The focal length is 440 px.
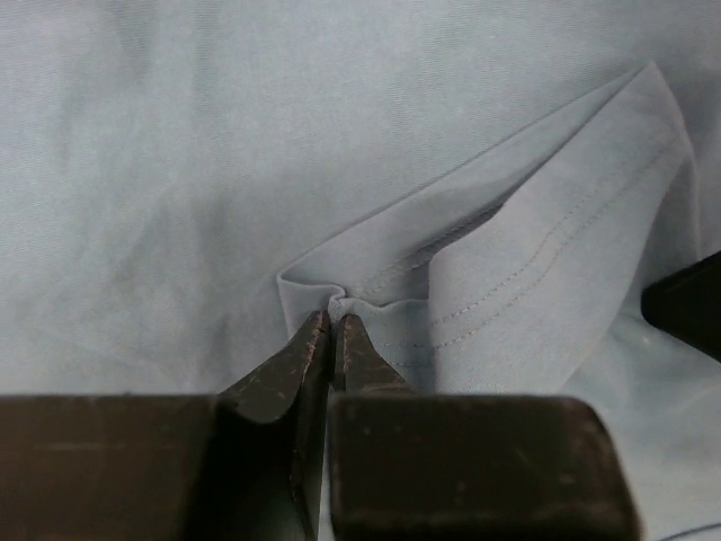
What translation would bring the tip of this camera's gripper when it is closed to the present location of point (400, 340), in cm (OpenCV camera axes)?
(2.2, 0.6, 0.6)

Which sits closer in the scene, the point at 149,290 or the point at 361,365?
the point at 361,365

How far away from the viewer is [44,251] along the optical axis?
0.14 metres

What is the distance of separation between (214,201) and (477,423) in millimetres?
128

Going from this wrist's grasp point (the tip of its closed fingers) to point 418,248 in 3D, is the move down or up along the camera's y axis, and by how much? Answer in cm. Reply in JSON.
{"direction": "up", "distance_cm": 2.6}

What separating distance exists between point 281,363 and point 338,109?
87 millimetres

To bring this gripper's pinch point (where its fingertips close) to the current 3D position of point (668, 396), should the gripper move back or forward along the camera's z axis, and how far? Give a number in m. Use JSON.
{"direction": "forward", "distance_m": 0.026}

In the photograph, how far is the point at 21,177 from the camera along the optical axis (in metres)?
0.14

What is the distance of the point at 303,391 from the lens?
0.08m

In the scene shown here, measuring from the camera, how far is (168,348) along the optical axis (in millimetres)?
149

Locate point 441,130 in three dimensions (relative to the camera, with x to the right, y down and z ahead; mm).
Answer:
(30, -49, 148)

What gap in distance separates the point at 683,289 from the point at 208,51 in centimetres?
17.2

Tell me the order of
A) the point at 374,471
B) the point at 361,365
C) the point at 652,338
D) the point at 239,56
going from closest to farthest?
the point at 374,471
the point at 361,365
the point at 239,56
the point at 652,338

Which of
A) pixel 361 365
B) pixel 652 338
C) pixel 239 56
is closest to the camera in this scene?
pixel 361 365

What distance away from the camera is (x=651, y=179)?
6.01 inches

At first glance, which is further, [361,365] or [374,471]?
[361,365]

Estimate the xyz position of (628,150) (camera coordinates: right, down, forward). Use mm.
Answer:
(96, -43, 152)

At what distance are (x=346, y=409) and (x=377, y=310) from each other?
119 millimetres

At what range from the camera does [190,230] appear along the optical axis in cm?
14.4

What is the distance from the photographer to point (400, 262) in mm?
154

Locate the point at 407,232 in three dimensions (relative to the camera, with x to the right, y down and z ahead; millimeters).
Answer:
(19, -14, 153)

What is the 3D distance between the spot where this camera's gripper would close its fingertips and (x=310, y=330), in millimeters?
26

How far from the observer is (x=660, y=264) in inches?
6.33

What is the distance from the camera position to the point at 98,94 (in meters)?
0.13

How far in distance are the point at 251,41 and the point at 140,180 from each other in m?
0.06

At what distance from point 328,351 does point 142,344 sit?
0.254 ft
